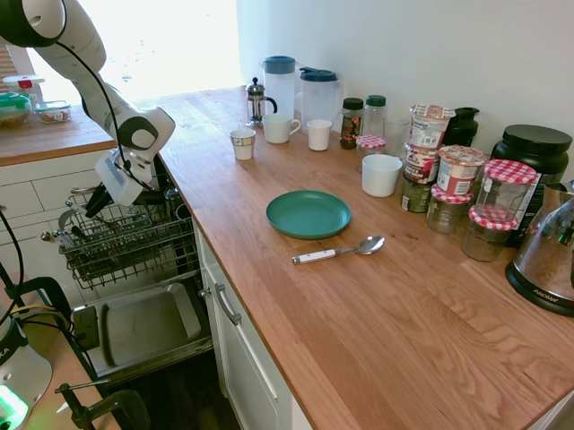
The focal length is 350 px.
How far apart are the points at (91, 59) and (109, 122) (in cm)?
20.4
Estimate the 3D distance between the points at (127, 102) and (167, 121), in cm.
10.0
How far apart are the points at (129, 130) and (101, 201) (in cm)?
24.1
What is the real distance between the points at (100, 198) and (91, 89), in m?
0.28
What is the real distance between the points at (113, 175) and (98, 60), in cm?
35.8
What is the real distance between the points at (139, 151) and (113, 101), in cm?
13.3
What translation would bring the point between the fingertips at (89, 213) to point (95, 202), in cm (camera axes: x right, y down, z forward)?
2.7, -2.9, -1.8
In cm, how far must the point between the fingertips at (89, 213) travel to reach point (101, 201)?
6.0
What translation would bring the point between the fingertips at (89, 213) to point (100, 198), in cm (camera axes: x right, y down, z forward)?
4.1, -4.1, -2.2
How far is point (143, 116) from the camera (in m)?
0.83
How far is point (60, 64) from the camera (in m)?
0.60
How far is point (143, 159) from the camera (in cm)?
91.3
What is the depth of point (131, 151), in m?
0.89
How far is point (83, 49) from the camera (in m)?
0.60
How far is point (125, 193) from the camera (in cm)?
87.5
